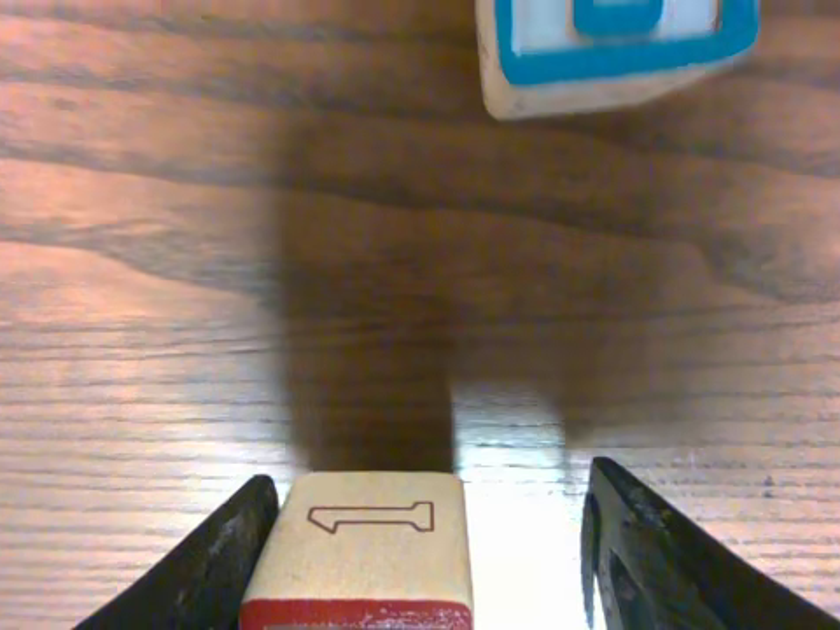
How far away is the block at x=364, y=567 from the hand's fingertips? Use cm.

2.2 cm.

